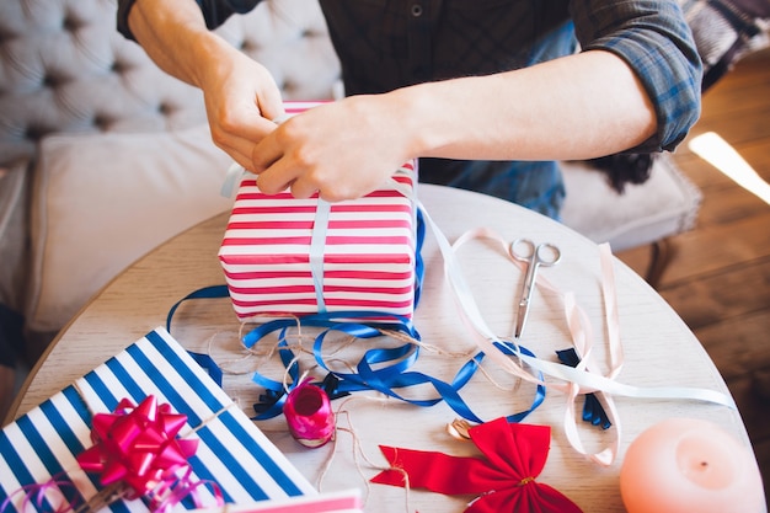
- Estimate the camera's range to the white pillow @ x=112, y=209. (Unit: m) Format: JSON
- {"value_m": 1.163}
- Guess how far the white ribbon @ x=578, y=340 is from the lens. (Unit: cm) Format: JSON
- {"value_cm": 77.4}
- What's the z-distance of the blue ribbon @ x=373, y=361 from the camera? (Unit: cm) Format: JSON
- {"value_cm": 76.2}
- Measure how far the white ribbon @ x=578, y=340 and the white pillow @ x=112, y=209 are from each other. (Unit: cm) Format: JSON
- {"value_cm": 71.6}
